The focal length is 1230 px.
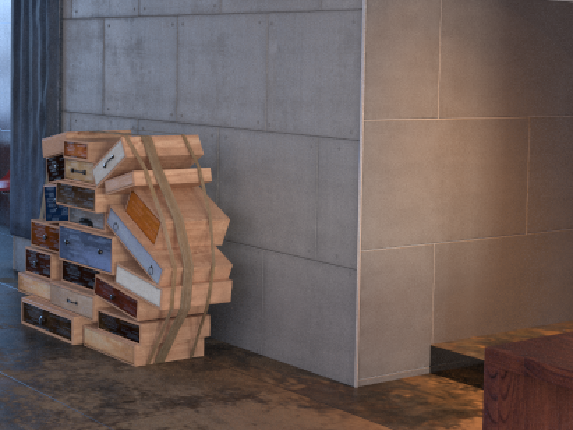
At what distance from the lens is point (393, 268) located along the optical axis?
6800mm

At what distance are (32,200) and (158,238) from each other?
3.05 metres

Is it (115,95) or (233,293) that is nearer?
(233,293)

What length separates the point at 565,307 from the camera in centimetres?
770

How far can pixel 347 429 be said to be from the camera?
5.97 metres

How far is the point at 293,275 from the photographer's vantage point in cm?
712

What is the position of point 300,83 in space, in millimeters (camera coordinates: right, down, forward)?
(79, -747, 6956)

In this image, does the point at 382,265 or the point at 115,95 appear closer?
the point at 382,265

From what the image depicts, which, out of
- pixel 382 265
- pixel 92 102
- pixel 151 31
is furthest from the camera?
pixel 92 102

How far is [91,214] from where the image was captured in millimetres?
7579

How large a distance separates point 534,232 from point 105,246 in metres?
2.58

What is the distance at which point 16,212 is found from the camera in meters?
10.0

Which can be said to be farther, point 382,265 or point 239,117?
point 239,117

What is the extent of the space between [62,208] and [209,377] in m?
1.73

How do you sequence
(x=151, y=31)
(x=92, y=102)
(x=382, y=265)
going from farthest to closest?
(x=92, y=102)
(x=151, y=31)
(x=382, y=265)

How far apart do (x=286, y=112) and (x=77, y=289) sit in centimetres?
176

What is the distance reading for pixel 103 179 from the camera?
7251 mm

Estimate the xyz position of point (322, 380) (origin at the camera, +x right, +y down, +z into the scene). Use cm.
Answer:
(20, 90, 686)

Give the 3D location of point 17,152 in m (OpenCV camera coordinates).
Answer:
(-2.16, -0.50, 9.95)

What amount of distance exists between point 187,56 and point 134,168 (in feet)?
3.43

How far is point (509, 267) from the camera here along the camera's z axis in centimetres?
735

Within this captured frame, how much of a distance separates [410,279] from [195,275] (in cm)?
121

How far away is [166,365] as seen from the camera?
23.4 ft
